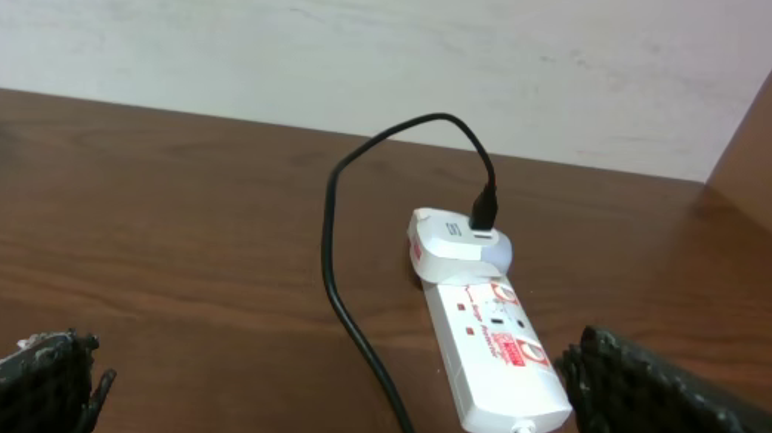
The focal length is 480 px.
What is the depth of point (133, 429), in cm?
24.7
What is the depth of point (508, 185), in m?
0.555
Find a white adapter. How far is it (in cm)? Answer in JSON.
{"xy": [510, 401], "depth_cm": 26.2}
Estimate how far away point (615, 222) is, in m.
0.511
